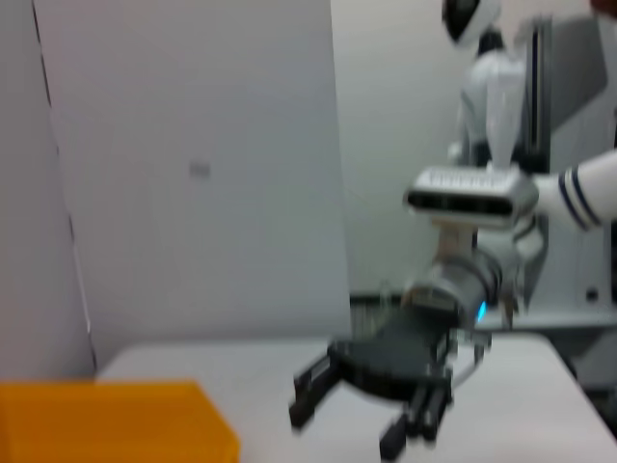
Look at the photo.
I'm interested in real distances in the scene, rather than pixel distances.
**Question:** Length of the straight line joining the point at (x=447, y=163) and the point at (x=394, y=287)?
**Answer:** 0.66 m.

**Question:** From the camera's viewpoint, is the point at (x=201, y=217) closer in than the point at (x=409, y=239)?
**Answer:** Yes.

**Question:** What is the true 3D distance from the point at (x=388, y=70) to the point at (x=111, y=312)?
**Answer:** 1.89 m.

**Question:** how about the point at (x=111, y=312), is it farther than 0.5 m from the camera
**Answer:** Yes.

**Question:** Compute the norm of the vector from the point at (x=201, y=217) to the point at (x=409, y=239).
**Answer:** 1.92 m.

